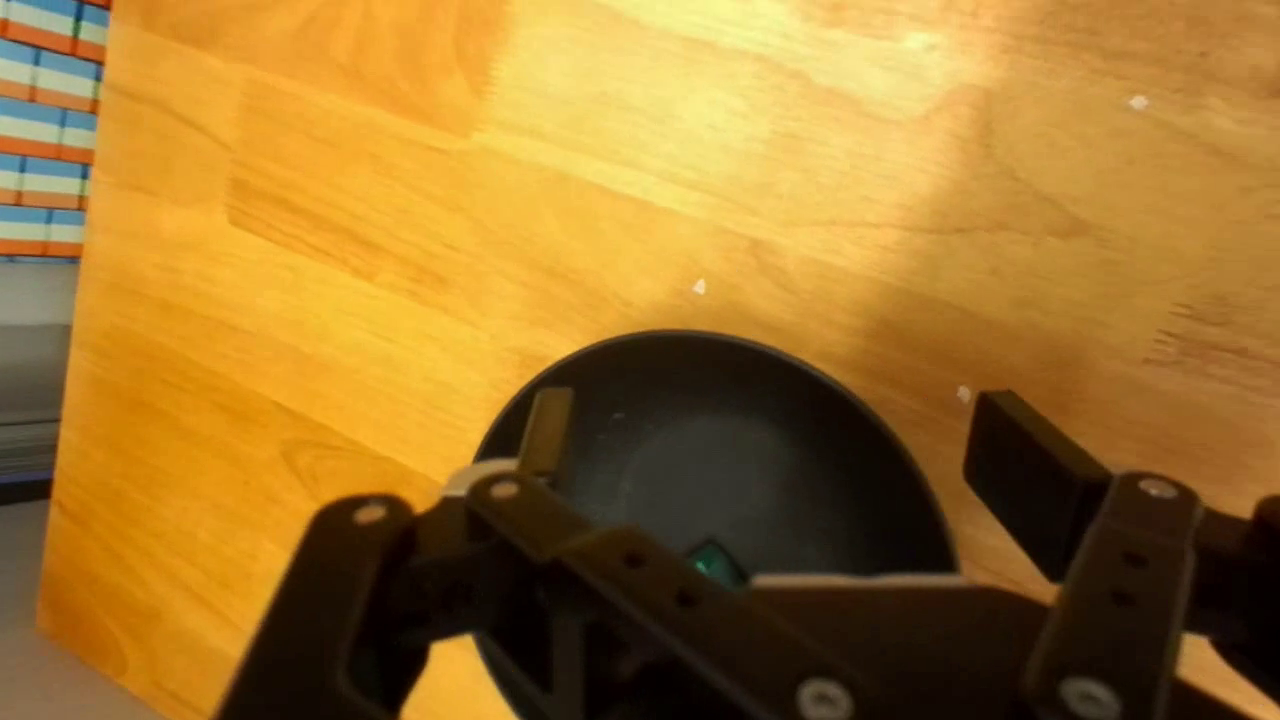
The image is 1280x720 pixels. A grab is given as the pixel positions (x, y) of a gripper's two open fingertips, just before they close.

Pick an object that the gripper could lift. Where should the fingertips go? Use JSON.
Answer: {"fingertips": [[749, 467], [783, 301]]}

